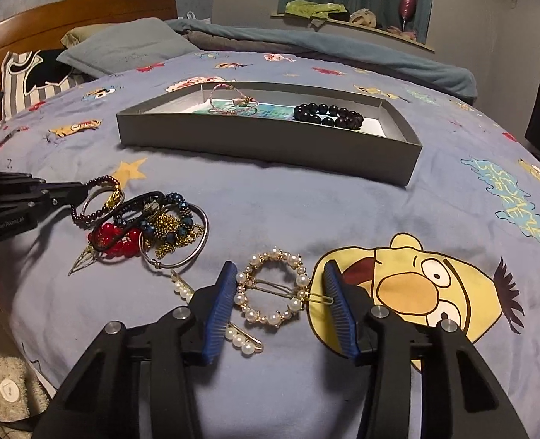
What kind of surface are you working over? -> I'm working over a bed covered with a cartoon-print sheet.
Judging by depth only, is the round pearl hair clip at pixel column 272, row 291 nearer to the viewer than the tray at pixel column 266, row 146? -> Yes
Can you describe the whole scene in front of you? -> A pile of bracelets and other jewellery lies next to some pearl-decorated accessories, with my gripper's fingers on either side of a round one. Behind them is a shallow open box with more jewellery inside, including a dark beaded bracelet. Pillows and a rolled or bunched blue cover are visible further back.
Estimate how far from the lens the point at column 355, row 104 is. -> 11.7 inches
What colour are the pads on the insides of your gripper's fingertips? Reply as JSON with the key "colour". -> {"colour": "blue"}
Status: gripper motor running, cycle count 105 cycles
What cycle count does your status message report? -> My status message reports a count of 105 cycles.
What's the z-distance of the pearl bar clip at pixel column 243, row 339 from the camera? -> 3.9 inches
